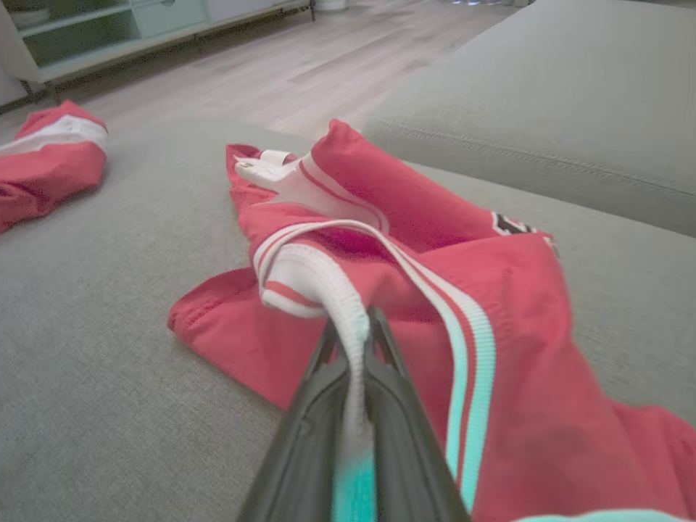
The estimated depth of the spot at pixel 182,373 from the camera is 191 mm.
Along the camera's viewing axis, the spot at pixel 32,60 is 1541 mm out.
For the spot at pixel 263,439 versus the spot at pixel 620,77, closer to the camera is the spot at pixel 263,439.
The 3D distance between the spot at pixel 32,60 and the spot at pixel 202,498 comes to 2128 mm.
